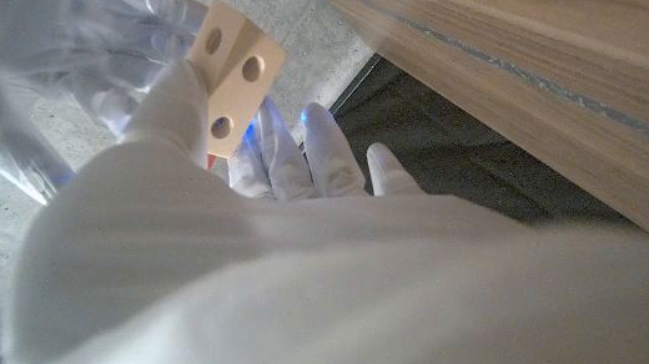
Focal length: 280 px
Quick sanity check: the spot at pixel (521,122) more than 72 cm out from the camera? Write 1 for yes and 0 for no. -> 0
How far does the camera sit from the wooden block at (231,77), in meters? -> The wooden block at (231,77) sits about 0.116 m away.
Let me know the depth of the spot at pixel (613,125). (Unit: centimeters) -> Approximately 26.6 cm.
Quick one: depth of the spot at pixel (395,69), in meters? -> About 0.741 m from the camera.
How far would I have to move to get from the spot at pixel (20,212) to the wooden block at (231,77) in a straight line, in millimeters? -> About 882 mm, straight-line.
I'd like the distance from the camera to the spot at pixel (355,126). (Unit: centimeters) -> That's 78.8 cm.
